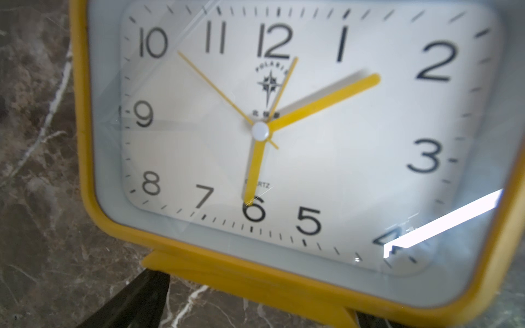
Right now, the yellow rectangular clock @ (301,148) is 0.064 m from the gripper tips.
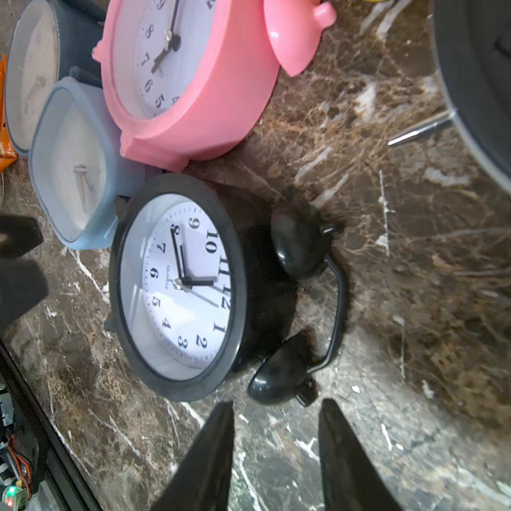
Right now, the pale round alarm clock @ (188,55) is 0.165 m from the gripper tips.
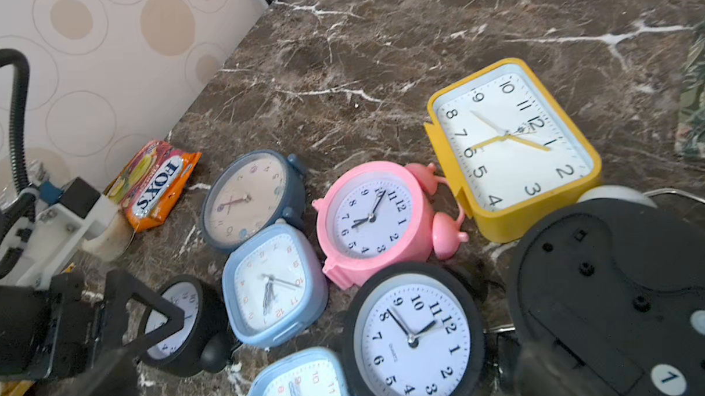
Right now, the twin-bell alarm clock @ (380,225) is 0.267 m from the gripper tips.
